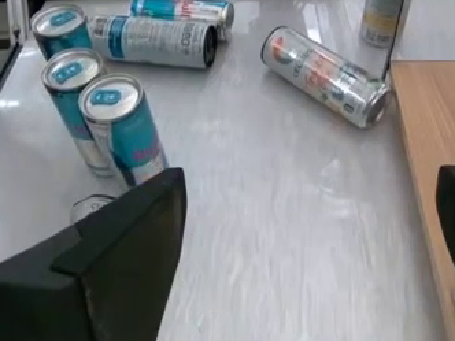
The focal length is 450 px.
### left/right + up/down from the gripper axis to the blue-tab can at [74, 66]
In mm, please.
Left 181 mm and down 37 mm

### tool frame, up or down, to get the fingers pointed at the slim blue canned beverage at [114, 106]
Down

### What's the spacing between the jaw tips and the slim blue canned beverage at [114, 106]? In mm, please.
285 mm

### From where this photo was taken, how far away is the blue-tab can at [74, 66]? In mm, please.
387 mm

